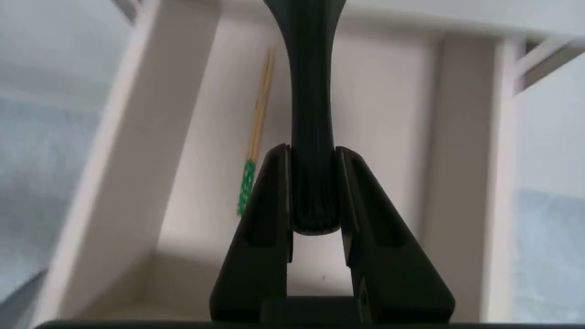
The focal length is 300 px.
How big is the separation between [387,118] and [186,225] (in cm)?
30.7

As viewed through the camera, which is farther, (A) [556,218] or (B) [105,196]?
(A) [556,218]

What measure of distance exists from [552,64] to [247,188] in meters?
0.34

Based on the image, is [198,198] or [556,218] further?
[556,218]

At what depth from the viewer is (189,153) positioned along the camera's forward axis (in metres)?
0.41

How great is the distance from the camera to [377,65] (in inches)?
16.83

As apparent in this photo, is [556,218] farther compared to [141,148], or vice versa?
[556,218]

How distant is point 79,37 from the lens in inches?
13.47

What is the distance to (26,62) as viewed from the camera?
1.466 ft

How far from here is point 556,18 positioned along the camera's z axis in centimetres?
22.4

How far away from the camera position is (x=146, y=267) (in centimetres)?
36.2

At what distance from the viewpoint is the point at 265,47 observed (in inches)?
17.31

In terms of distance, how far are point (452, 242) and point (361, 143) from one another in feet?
0.54

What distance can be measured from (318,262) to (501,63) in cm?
28.7

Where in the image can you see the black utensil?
[306,91]

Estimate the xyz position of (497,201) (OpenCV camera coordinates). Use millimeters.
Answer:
(183, 33, 262)

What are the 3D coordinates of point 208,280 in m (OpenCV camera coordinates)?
(-0.103, 0.146, 0.374)

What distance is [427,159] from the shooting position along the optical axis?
39.6 centimetres
